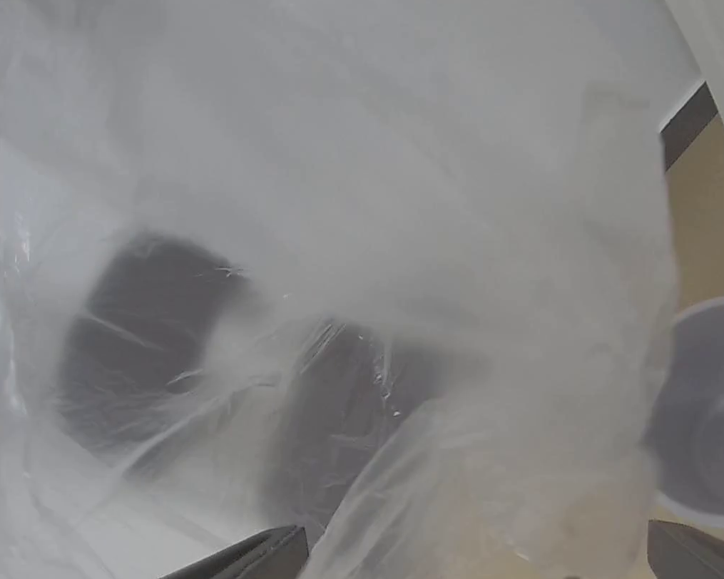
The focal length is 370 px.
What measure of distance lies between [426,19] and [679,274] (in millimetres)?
618

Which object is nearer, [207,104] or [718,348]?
[718,348]

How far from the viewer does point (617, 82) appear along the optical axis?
55.6 cm

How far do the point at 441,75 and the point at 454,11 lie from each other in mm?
106

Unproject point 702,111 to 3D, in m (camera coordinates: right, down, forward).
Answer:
(0.711, -0.443, 0.562)

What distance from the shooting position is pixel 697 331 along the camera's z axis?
0.285 m

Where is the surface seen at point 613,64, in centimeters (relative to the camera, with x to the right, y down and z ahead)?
(43.3, -44.9, 53.8)

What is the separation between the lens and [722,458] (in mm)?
308

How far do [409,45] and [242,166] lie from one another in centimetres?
31.9

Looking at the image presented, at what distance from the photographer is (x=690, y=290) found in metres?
0.477

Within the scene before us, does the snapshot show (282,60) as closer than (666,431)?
No

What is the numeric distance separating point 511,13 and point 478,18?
58 mm

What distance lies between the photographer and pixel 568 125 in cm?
59.8

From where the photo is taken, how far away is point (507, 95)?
1.880 feet

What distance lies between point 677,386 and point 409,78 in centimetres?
59.6

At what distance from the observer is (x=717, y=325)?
270 millimetres

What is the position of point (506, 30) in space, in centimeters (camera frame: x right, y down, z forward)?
(20.6, -43.9, 52.1)

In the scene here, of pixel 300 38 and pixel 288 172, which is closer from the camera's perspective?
pixel 300 38

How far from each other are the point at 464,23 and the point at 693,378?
627mm

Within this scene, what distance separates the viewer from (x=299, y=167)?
24.05 inches

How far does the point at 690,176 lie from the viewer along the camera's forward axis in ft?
1.867
